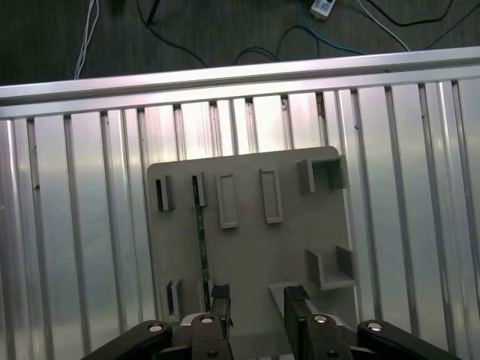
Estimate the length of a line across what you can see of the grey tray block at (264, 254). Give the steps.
Real span: about 20.7 cm
Endpoints: (154, 265), (347, 247)
Apparent span = sqrt((347 - 154)^2 + (265 - 247)^2) = 194 px
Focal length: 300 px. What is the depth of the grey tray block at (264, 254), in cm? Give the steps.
Distance from the camera = focal length * real span / apparent span = 300 * 20.7 / 194 = 32.0 cm
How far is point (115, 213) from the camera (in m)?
0.320
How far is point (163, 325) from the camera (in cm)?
10.5
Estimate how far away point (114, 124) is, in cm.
32.3
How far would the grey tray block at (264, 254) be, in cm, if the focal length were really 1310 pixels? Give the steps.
Distance from the camera = focal length * real span / apparent span = 1310 * 20.7 / 194 = 139.8 cm
